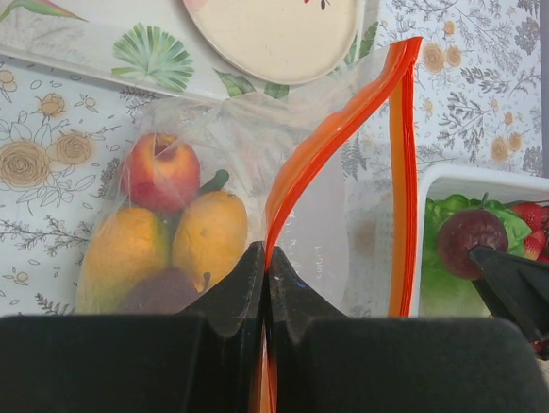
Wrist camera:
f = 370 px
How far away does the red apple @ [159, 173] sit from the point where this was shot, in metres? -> It's about 0.285 m away.
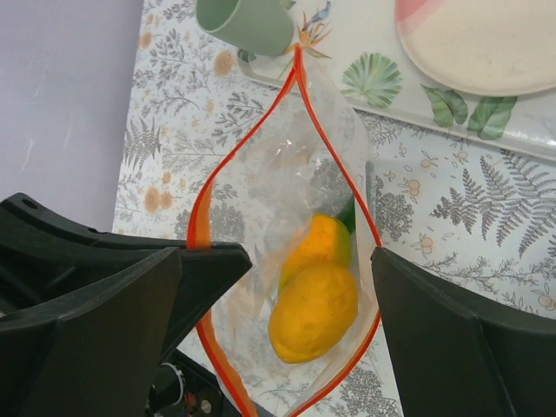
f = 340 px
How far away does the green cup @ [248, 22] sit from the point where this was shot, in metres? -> It's about 0.369 m away.
